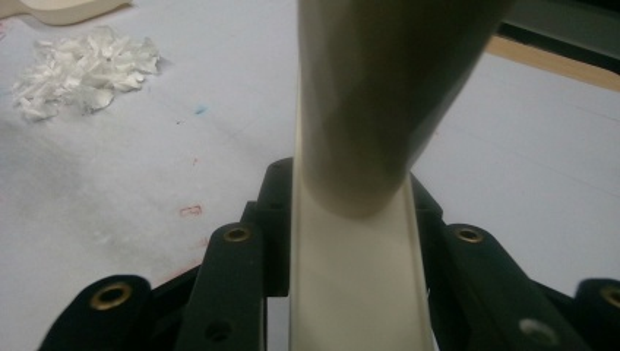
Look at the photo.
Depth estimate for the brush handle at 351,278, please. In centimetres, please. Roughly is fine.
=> 7 cm
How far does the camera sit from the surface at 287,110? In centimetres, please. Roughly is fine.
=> 29 cm
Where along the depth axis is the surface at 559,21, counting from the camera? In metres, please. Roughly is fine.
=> 1.24 m
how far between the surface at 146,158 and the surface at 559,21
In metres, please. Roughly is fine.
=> 1.60 m
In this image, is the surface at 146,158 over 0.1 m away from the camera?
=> yep
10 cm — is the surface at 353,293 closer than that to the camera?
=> yep
